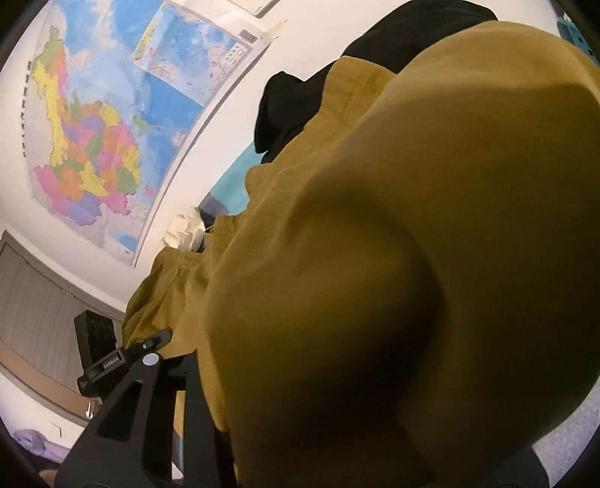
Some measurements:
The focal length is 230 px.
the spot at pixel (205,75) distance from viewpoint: 296 millimeters.
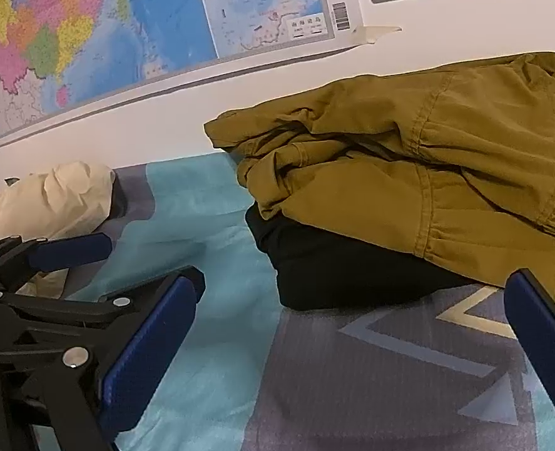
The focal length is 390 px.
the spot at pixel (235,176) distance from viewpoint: 453 millimeters.
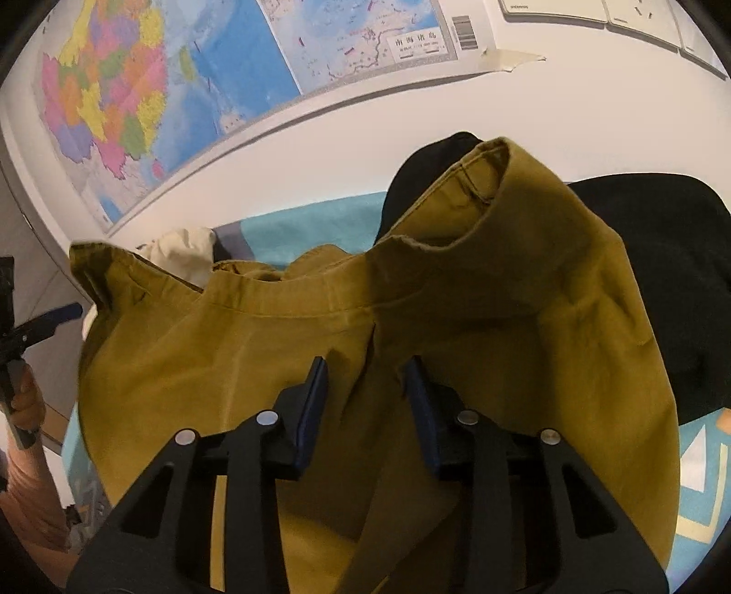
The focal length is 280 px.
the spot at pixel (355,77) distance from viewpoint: 185 millimeters.
